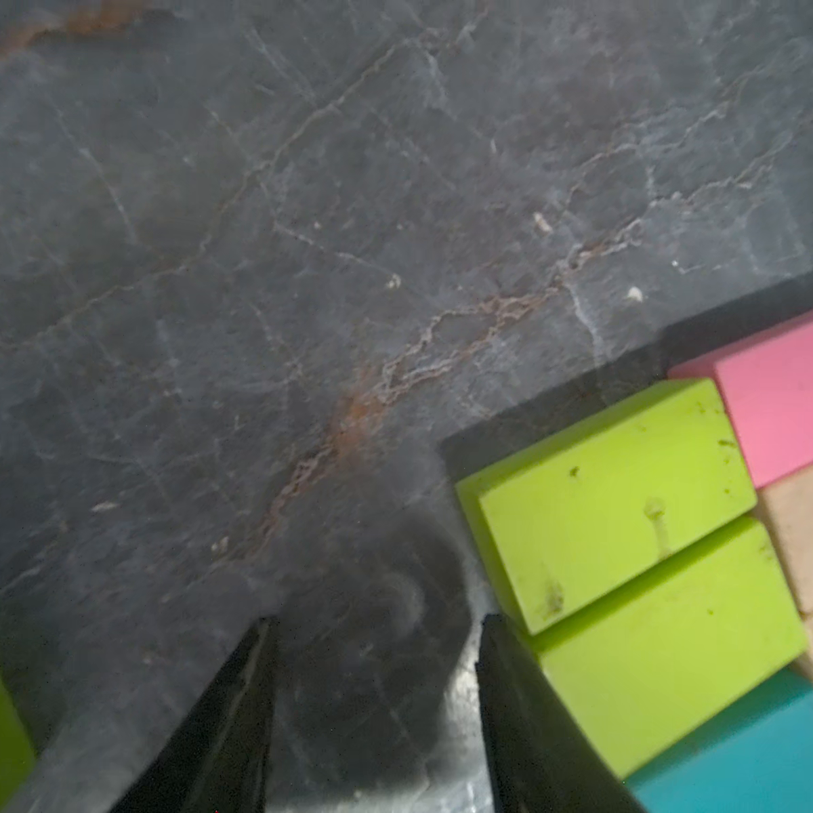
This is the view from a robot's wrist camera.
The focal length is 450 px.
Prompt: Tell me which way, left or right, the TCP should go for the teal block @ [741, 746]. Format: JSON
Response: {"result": "right"}

